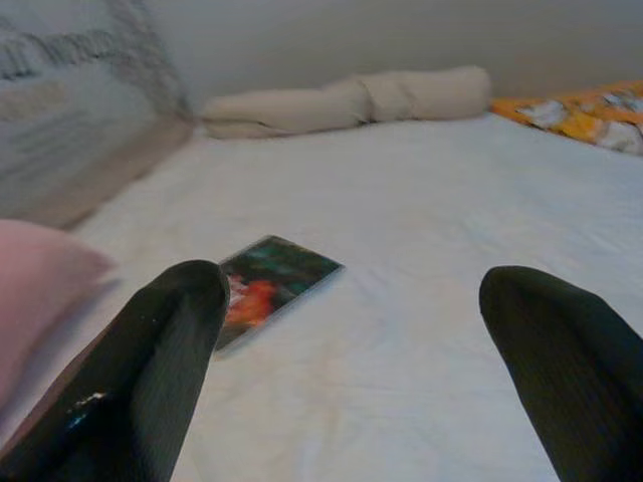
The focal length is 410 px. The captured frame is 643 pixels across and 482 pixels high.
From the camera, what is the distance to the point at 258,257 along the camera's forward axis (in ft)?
1.868

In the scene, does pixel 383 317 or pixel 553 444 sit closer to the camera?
pixel 553 444

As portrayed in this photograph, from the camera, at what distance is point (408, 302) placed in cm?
47.0

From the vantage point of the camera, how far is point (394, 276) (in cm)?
51.6

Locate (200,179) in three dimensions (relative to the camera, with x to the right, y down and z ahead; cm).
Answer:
(-27.4, -13.7, 90.5)

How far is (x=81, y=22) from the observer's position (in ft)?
3.037

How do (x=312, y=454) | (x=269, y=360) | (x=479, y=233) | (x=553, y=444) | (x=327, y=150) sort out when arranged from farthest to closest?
(x=327, y=150) > (x=479, y=233) > (x=269, y=360) > (x=312, y=454) > (x=553, y=444)

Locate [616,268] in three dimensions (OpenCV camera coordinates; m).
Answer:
(0.350, 0.032, 0.496)

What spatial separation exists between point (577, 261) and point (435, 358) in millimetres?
259

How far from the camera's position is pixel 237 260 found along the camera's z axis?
0.566m

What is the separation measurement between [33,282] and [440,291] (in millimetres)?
430

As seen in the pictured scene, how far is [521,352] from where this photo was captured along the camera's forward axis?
0.086 m

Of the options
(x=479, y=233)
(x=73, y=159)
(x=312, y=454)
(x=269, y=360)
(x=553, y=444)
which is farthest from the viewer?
(x=73, y=159)

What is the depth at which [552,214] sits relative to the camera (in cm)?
62.8

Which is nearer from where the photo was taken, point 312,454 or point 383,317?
point 312,454

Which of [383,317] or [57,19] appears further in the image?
[57,19]

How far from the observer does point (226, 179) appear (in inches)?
35.03

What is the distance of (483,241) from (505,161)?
34.8 cm

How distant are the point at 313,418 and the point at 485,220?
0.421m

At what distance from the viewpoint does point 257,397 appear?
0.367 metres

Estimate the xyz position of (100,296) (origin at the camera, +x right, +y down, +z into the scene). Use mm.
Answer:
(-287, 70, 525)

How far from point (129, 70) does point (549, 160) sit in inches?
40.55

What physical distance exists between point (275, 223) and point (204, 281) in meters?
0.593
